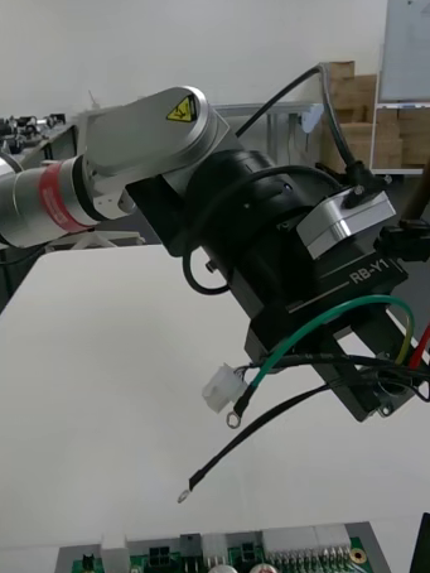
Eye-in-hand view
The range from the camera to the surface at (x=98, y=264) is 1161 mm.
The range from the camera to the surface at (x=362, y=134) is 4437 mm.
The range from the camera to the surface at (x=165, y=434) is 603 mm.
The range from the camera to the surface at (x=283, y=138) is 4774 mm.
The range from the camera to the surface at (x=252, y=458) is 563 mm.
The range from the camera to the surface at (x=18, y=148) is 3263 mm.
